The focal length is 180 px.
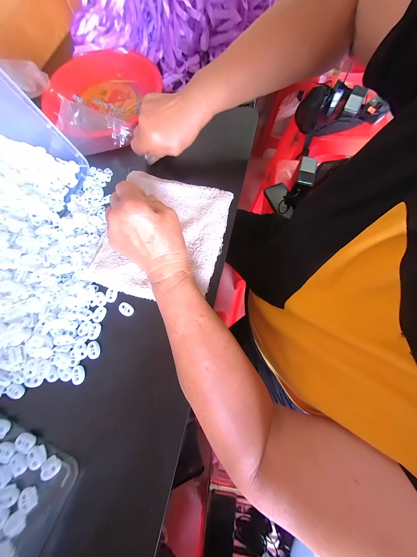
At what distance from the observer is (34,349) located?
0.776ft

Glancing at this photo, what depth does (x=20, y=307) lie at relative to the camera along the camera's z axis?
243mm

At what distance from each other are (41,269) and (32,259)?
0.062 feet

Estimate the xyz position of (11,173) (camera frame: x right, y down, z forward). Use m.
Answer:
(-0.304, -0.162, 0.279)

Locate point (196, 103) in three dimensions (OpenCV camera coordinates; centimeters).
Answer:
(-1.6, -24.4, 25.2)

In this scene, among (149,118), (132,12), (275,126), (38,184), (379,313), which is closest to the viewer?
(379,313)

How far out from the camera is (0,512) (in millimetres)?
204

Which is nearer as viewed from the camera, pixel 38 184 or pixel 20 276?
pixel 20 276

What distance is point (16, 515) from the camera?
20.1cm

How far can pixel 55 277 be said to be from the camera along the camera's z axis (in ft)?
0.880

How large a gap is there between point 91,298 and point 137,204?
17.0 centimetres

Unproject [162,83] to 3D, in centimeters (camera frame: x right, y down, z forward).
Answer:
(-9.3, -39.5, 36.6)

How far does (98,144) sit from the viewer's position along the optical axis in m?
0.322

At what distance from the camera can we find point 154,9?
0.358 m

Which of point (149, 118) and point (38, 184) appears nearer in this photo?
point (149, 118)

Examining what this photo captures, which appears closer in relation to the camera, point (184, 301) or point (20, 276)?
point (184, 301)

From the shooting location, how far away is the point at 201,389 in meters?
0.191

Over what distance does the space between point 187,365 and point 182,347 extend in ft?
0.065

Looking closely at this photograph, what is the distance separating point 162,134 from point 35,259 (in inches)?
10.25

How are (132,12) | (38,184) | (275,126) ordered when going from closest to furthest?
(38,184)
(132,12)
(275,126)

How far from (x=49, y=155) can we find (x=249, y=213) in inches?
18.20

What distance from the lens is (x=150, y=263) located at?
20.4 cm

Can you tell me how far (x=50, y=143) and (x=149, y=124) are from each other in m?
0.183
